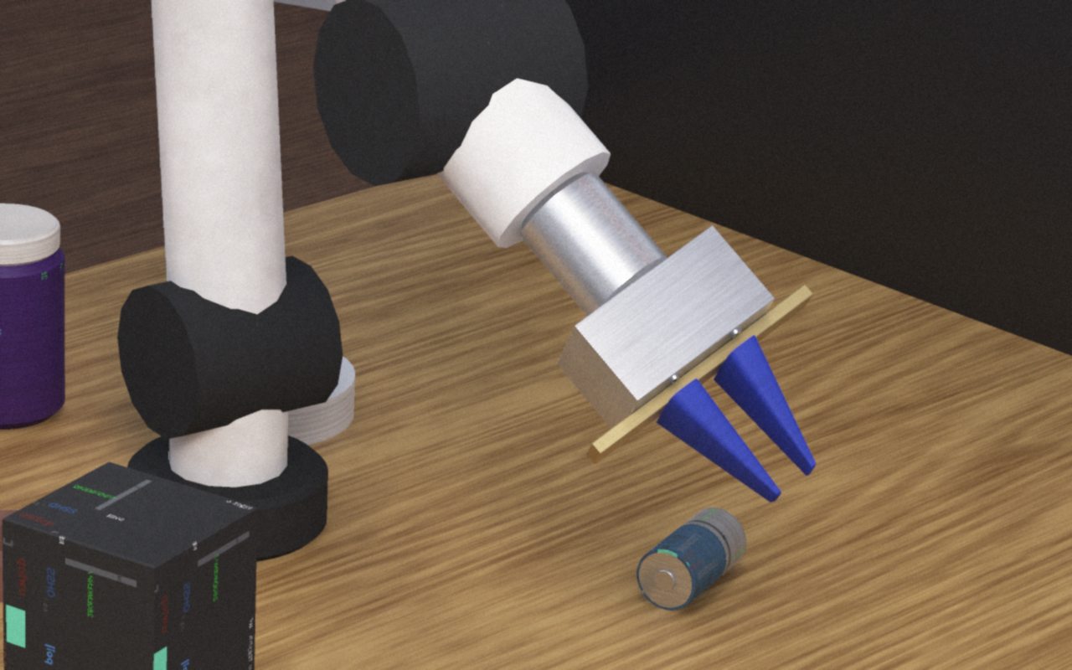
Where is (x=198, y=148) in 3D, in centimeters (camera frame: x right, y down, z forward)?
(-16.8, -9.3, 176.5)

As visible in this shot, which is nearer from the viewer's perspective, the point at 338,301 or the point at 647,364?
the point at 647,364

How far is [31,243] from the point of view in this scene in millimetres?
1923

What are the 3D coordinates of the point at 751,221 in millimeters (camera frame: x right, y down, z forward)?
(140, -73, 2299)

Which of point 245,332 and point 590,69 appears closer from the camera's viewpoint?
point 245,332

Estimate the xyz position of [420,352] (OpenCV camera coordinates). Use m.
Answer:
(-0.068, 0.010, 2.094)

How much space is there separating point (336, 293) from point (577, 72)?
2.285 feet

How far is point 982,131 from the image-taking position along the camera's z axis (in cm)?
214.4

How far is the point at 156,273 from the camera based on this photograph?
2192 mm

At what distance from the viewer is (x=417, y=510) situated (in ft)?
6.195

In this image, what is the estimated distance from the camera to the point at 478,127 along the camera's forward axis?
1.472m

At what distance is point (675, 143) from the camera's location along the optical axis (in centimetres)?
233.1

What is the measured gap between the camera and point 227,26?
1748 millimetres

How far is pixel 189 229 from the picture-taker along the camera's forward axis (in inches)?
70.07

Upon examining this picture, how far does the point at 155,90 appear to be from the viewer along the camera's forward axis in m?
5.168

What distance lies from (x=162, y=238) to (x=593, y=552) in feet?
9.234

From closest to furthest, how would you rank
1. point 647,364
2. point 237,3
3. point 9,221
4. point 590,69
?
point 647,364 → point 237,3 → point 9,221 → point 590,69

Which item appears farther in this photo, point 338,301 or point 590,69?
point 590,69

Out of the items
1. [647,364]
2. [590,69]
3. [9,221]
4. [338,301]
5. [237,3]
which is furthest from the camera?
[590,69]

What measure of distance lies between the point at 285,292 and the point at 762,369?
0.408m

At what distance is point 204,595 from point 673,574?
0.429 meters

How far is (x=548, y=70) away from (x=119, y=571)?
11.22 inches

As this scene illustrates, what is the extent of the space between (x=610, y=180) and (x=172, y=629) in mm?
1035
